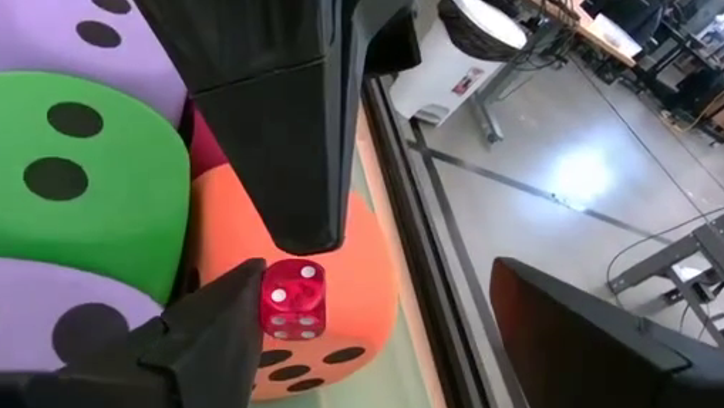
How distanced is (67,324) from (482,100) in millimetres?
2832

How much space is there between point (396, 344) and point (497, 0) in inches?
99.40

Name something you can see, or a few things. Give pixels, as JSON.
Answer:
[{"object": "small clear red die", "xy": [293, 300]}]

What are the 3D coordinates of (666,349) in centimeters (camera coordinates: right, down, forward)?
(4.2, 2.0, 6.6)

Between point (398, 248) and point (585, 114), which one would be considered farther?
point (585, 114)

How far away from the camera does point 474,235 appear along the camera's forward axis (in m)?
1.948

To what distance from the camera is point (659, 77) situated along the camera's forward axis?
5.050m

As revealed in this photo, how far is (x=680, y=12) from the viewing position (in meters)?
4.792

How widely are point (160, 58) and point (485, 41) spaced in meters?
1.978

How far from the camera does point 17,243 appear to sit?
4.53 inches

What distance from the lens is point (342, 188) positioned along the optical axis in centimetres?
10.1

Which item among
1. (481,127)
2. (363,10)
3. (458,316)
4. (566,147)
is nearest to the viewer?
(363,10)

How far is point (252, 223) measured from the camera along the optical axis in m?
0.163

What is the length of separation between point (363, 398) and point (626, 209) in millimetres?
3336

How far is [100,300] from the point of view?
116 millimetres

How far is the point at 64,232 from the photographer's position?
0.121 meters

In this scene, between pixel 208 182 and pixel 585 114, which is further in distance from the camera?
pixel 585 114

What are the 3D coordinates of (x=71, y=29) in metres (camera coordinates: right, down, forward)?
(-0.112, -0.067, 0.171)
